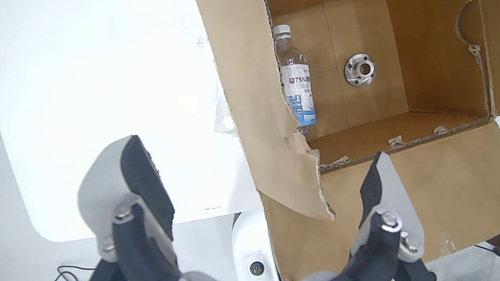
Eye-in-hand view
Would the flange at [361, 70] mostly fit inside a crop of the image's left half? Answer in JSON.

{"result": "no"}

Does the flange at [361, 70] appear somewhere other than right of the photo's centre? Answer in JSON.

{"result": "no"}

